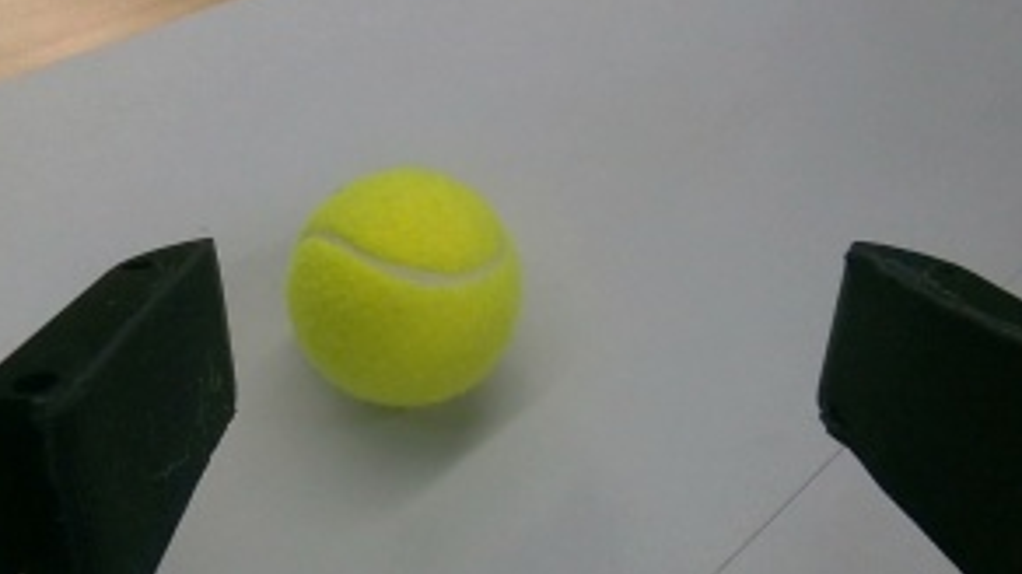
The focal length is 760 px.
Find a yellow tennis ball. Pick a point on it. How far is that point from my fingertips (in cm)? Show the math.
Where the fingertips would meet: pixel (513, 317), depth ≈ 10.8 cm
Yellow tennis ball: pixel (407, 285), depth ≈ 18.8 cm
Ahead = object depth - fingertip depth = 18.8 - 10.8 = 8.0 cm
Right of the fingertips ≈ -2.2 cm
Down from the fingertips ≈ -1.1 cm
Total distance = sqrt(ahead^2 + right^2 + down^2) = sqrt(8.0^2 + (-2.2)^2 + (-1.1)^2) = 8.4 cm
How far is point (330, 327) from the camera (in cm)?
19.4
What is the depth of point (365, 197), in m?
0.20
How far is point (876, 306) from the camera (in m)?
0.09
